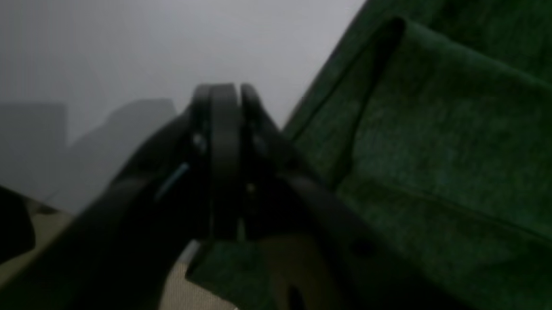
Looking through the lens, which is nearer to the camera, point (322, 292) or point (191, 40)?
point (322, 292)

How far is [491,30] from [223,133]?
0.437 feet

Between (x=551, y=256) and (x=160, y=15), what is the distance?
206mm

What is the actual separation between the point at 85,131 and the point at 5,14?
6.6cm

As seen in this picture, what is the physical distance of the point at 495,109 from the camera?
17.1 cm

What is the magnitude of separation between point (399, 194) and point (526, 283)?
7.3 centimetres

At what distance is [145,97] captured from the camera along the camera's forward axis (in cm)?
16.2

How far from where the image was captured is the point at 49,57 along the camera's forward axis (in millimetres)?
155

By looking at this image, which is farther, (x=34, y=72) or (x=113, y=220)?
(x=34, y=72)

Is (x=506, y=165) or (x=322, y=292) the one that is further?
(x=506, y=165)

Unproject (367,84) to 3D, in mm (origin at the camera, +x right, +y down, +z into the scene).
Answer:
(40, -31, 169)

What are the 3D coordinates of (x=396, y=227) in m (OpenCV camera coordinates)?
(0.053, 0.032, 0.179)

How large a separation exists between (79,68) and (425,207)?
16.9cm

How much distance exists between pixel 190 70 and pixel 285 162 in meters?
0.093

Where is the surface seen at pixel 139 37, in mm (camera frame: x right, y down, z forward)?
(-62, -53, 157)

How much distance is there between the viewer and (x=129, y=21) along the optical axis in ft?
0.511

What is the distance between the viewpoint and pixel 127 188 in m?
0.074

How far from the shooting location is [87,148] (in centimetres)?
16.4

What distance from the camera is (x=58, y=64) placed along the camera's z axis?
0.156 metres

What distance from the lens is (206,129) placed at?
0.327 ft

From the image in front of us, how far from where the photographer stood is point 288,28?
162mm
